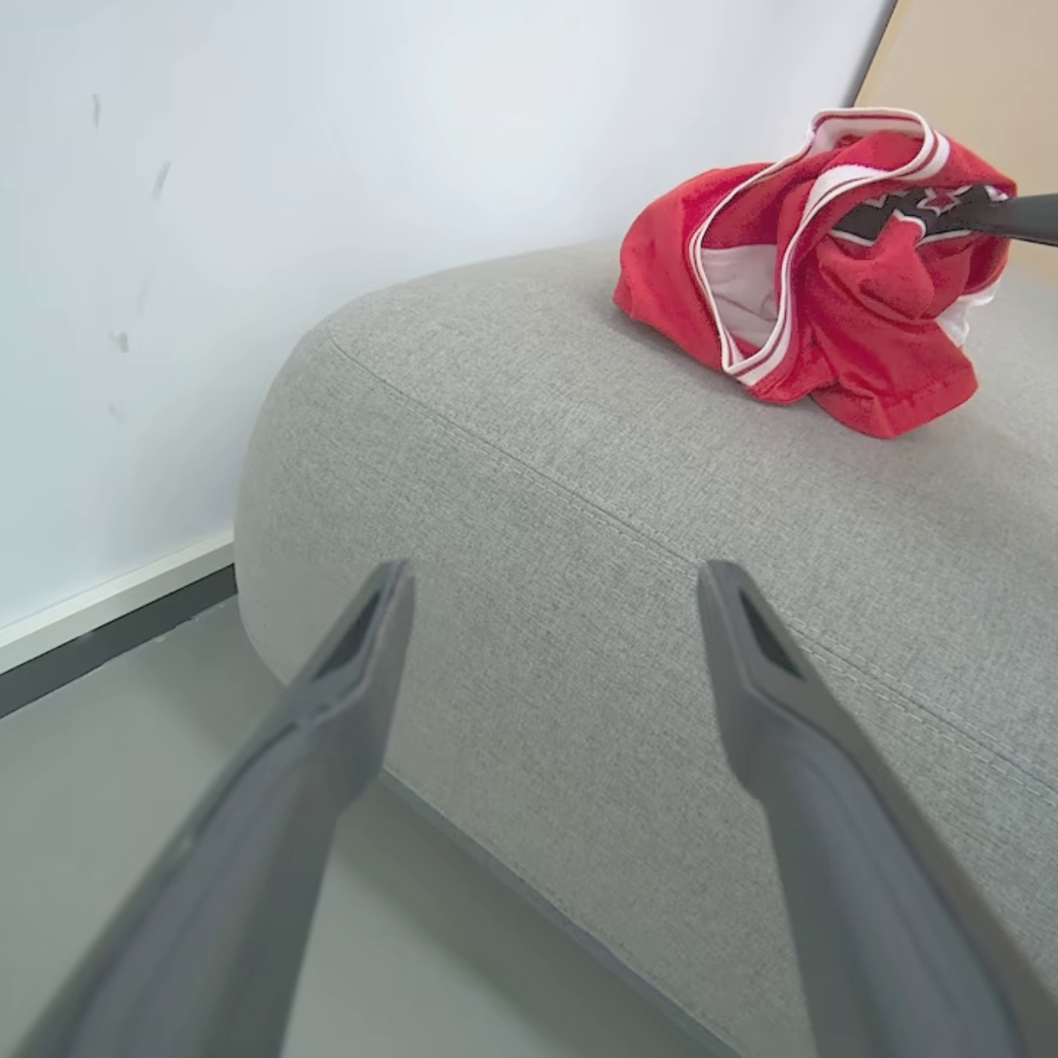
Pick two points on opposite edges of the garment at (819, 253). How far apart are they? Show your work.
Actual span ~ 14.7 cm
Endpoints: (771, 401), (867, 110)
Apparent span = sqrt((867 - 771)**2 + (401 - 110)**2) = 306 px
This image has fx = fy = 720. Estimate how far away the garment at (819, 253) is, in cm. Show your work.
Depth = focal length * actual span / apparent span = 720 * 14.7 / 306 = 34.6 cm
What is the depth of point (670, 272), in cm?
36.9
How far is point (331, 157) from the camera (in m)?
0.47
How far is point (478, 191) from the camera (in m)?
0.60
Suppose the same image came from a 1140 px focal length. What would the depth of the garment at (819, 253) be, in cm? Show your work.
Depth = focal length * actual span / apparent span = 1140 * 14.7 / 306 = 54.8 cm
